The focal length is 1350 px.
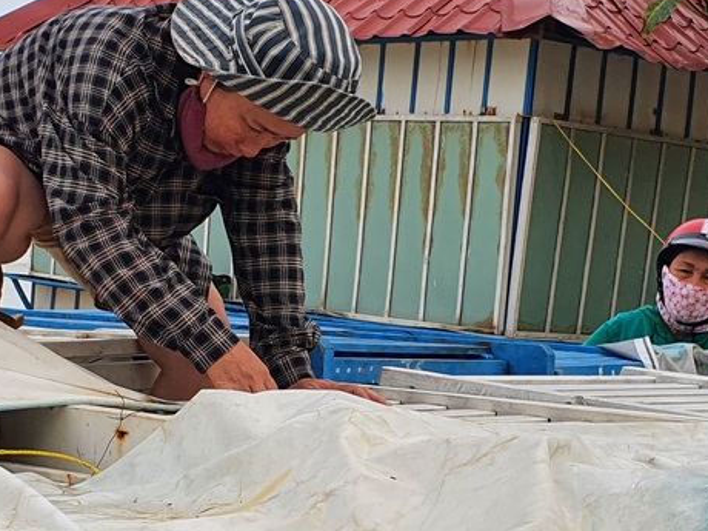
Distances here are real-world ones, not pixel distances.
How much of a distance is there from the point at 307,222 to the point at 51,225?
13.3 feet

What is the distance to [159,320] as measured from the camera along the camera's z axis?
3129 millimetres

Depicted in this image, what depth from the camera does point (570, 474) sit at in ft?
7.12

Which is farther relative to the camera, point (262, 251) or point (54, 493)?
point (262, 251)

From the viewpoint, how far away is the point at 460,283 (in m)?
6.89

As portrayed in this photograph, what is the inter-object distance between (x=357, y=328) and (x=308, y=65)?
3.39m

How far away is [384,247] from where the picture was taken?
722cm

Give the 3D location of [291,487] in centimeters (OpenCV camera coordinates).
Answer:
(-11, 38, 233)

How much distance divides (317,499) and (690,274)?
374 cm

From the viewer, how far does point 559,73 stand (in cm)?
683

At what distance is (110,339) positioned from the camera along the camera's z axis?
399 centimetres

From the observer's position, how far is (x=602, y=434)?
2.89 meters

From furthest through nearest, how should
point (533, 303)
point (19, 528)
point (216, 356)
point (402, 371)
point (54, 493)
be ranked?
point (533, 303), point (402, 371), point (216, 356), point (54, 493), point (19, 528)

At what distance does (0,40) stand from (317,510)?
7.17 meters

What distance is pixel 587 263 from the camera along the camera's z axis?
23.0 ft

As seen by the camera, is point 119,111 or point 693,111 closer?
point 119,111

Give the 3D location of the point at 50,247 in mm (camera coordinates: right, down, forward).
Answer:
(-848, -52, 3732)

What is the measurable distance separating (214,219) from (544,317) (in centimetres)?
214

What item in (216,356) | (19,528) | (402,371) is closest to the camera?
(19,528)

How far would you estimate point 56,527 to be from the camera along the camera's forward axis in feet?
6.41

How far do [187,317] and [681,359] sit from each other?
8.83 ft

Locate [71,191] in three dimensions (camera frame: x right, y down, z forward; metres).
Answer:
(-0.65, -0.17, 3.10)
